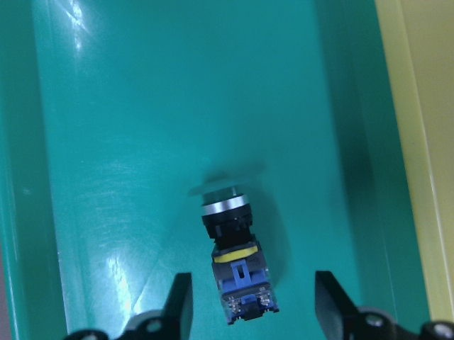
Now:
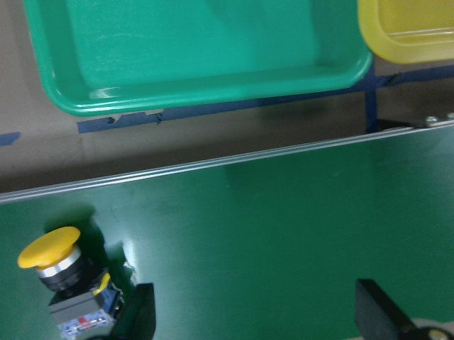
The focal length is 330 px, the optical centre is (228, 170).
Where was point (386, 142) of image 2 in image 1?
out of view
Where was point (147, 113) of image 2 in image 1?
out of view
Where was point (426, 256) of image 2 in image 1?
out of view
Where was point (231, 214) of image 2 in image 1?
out of view
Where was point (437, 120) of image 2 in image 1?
out of view
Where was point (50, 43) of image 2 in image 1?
out of view
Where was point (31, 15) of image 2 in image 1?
out of view
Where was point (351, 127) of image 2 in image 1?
out of view
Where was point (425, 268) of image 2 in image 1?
out of view
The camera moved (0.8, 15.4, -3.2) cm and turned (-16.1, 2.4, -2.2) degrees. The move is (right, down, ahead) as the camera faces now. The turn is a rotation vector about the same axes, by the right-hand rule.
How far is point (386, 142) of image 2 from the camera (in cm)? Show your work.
In image 1: out of view, so can't triangulate
Depth ≈ 21.5 cm
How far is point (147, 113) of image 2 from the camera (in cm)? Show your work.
In image 1: out of view, so can't triangulate
Depth ≈ 27.7 cm
